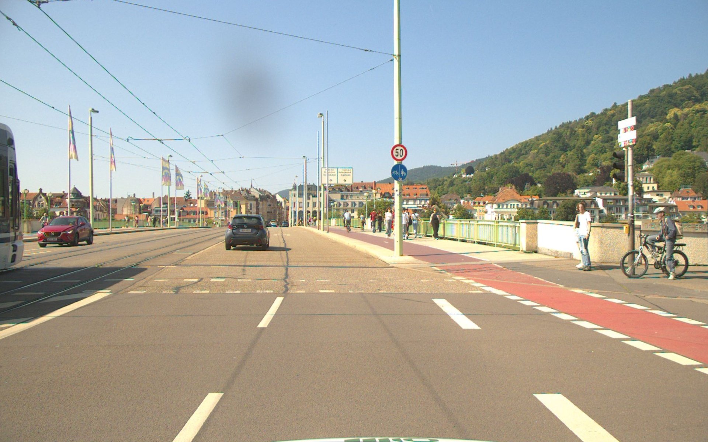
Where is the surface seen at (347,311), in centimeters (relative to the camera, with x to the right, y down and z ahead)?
(-18, 140, 934)

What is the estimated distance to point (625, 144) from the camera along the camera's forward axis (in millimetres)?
15621

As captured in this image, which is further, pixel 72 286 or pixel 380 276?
pixel 380 276

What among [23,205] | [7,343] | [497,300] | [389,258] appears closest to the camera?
[7,343]

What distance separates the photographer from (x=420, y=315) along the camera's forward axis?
9152 mm

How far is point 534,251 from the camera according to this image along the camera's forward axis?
2106 centimetres

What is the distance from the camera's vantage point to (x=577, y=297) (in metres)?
11.4

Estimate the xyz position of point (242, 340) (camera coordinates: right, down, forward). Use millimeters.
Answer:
(-1421, 1429, 7222)

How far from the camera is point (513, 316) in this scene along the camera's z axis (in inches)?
365

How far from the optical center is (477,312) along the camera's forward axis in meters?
9.47

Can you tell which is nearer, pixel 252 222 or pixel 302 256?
pixel 302 256

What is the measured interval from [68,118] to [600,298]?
4650cm

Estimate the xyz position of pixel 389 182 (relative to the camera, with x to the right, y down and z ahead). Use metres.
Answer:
(1.04, -1.16, 20.81)

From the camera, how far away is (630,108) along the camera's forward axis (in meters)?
15.4

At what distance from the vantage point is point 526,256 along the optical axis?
19296 mm

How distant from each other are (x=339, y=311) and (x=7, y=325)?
4.63 metres

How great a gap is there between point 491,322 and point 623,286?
6.20 meters

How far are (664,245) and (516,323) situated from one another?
8.34m

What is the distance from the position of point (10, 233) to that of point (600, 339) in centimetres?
1375

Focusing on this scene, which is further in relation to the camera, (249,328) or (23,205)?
(23,205)

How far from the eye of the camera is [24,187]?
16.0 meters

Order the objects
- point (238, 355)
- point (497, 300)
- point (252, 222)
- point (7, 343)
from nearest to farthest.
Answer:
1. point (238, 355)
2. point (7, 343)
3. point (497, 300)
4. point (252, 222)

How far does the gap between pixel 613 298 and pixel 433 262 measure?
7430 millimetres
